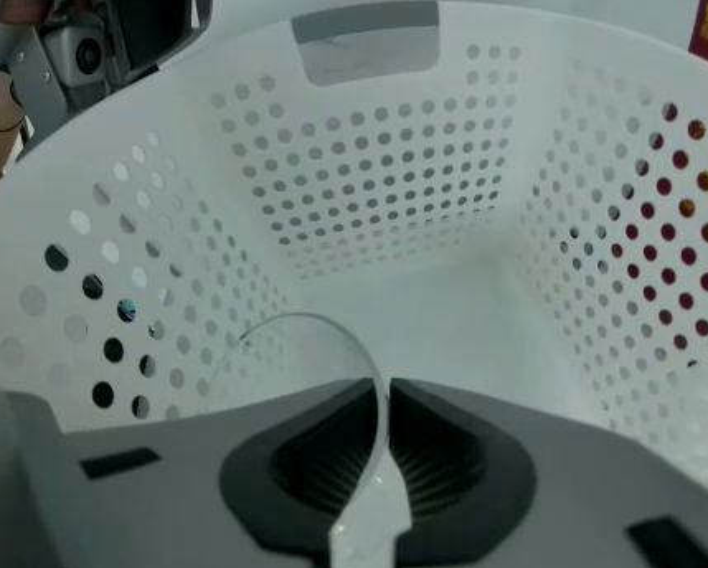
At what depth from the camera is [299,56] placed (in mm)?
102

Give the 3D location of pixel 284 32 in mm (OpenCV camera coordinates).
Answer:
(-40, -128, 91)

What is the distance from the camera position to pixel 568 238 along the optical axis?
14.0 cm

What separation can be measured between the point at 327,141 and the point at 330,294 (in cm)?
14.4

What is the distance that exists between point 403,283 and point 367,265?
0.040 meters

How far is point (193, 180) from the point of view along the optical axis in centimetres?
13.0

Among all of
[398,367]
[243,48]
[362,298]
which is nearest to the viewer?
[243,48]

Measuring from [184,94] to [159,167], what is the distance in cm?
4.6

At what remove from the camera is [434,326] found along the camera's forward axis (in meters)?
0.224

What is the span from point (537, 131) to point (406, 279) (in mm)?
171

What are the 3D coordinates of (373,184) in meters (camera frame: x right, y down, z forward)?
(0.014, -0.073, 0.172)

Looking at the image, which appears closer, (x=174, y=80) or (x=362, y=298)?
(x=174, y=80)

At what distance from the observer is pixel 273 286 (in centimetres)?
21.1

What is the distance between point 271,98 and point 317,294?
17.3cm

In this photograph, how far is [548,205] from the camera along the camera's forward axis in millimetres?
150

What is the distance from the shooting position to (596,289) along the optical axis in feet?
0.407

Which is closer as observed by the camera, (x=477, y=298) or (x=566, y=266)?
(x=566, y=266)

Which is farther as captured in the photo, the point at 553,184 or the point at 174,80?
the point at 553,184

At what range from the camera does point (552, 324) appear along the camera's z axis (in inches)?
7.18

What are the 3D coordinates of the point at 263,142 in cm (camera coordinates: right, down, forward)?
(-5.8, -8.6, 13.8)

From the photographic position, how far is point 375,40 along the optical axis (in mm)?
250

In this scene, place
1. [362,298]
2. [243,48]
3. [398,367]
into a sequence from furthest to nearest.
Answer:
[362,298], [398,367], [243,48]

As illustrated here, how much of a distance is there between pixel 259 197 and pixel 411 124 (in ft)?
0.378
